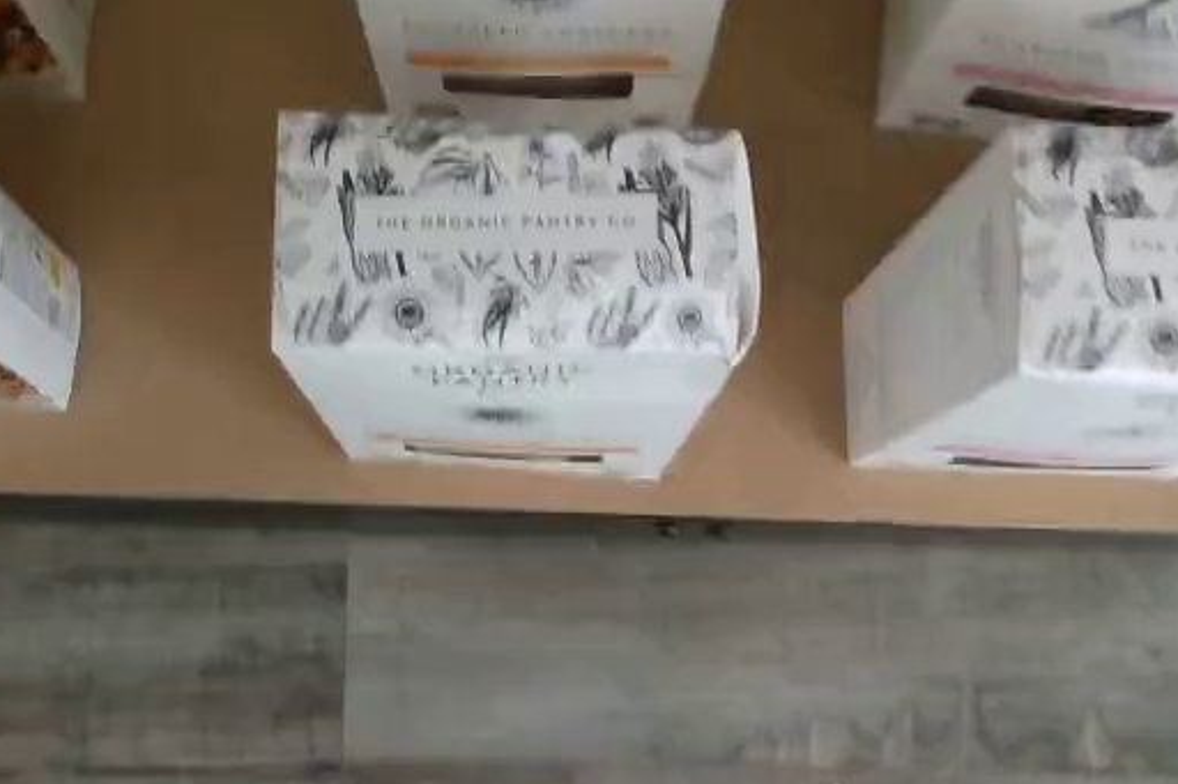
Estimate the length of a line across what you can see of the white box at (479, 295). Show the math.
Real span ≈ 12.3 cm
Edges: (276, 286), (759, 308)
Span in pixels = √((759 − 276)² + (308 − 286)²) = 484 px
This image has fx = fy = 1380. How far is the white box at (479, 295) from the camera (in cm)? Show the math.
Distance = focal length × real span / span in pixels = 1380 × 12.3 / 484 = 35.1 cm
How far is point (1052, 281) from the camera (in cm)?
34.9
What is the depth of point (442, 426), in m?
0.439
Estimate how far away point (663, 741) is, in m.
0.580
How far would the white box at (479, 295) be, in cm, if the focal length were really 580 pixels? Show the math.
Distance = focal length × real span / span in pixels = 580 × 12.3 / 484 = 14.7 cm
